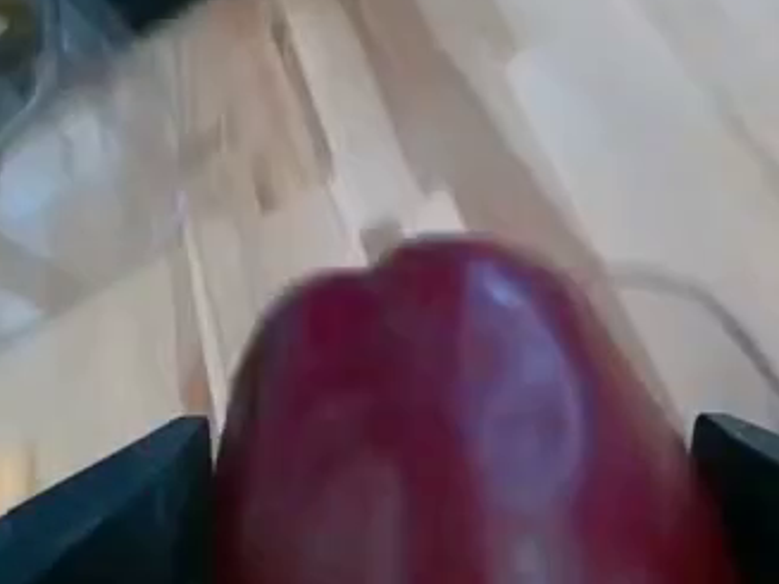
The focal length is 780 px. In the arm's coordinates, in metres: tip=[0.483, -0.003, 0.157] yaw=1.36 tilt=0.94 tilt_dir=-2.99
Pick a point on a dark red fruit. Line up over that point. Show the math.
Dark red fruit: at (463, 506)
Going straight down, the gripper lands at: (469, 451)
Error right in the picture ≈ 0.008 m
Error up in the picture ≈ -0.015 m
Picture right, in the arm's axes = (cos(yaw), sin(yaw)) = (cos(1.36), sin(1.36)) = (0.209, 0.978)
Picture up, in the arm's axes = (-sin(yaw), cos(yaw)) = (-0.978, 0.209)
Move = error right · picture right + error up · picture up = 0.008 · (0.209, 0.978) + (-0.015) · (-0.978, 0.209) = (0.016, 0.005) m
Goal = tip + move = (0.483, -0.003) + (0.016, 0.005) = (0.499, 0.002) m
Distance to move = √(0.016² + 0.005²) = 0.017 m
Lined up already (within 0.02 m)? 0.017 < 0.02, so yes
